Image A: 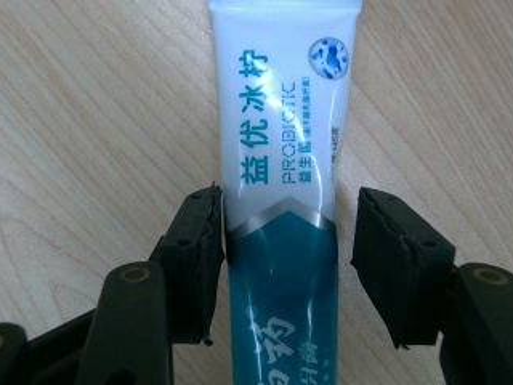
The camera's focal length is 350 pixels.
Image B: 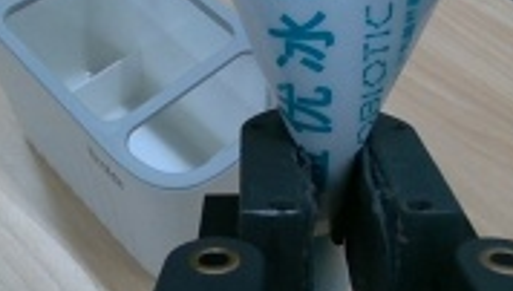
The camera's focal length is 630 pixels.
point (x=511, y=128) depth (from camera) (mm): 376
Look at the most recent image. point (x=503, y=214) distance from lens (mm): 345
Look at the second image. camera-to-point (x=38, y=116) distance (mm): 276
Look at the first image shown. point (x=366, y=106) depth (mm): 115
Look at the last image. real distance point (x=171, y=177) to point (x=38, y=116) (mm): 94
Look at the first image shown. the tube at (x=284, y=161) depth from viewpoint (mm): 98
